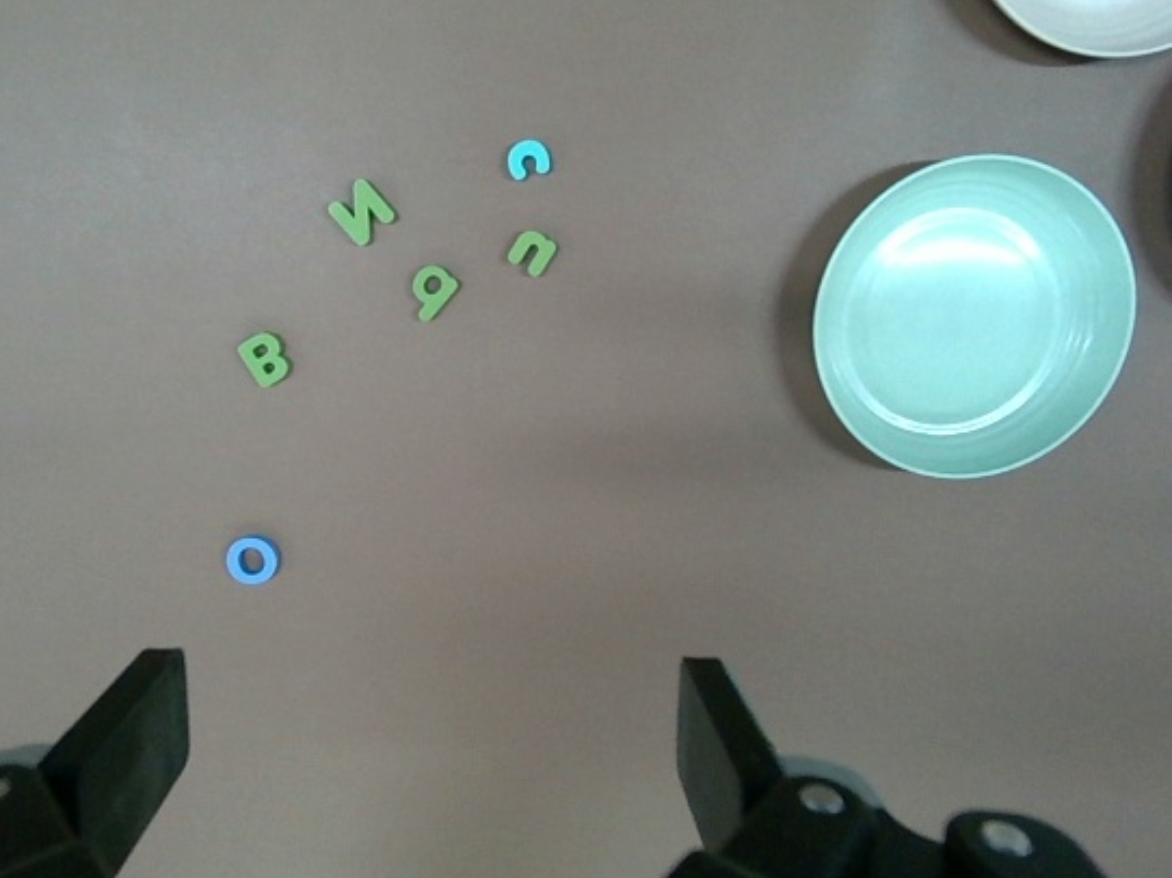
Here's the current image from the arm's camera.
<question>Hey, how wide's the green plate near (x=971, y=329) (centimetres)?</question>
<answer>19.7</answer>
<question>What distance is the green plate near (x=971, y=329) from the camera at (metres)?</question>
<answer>0.528</answer>
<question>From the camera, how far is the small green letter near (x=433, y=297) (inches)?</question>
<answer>20.4</answer>
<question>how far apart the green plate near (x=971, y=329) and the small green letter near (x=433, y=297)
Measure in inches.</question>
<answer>13.4</answer>
